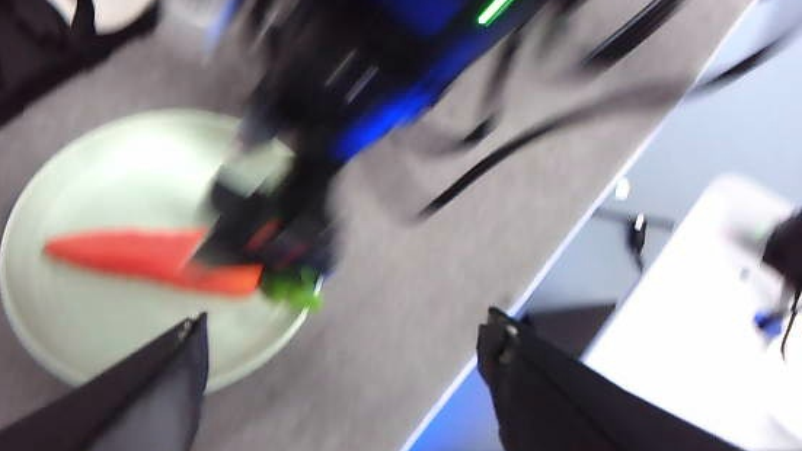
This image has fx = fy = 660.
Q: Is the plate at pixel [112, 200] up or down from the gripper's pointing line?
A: Down.
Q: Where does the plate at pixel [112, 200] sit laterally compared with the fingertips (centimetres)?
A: 15.7 cm left.
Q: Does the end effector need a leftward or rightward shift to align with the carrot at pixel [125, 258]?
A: Left.
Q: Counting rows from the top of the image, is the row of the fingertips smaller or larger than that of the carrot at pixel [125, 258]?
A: Larger.
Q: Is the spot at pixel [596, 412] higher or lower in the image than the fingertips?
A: Lower.
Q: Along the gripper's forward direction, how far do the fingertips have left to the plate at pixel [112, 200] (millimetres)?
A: Approximately 300 mm.
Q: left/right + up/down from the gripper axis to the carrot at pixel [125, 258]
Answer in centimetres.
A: 13.5 cm left, then 10.4 cm down.
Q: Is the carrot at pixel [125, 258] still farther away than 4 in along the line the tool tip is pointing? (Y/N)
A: Y.
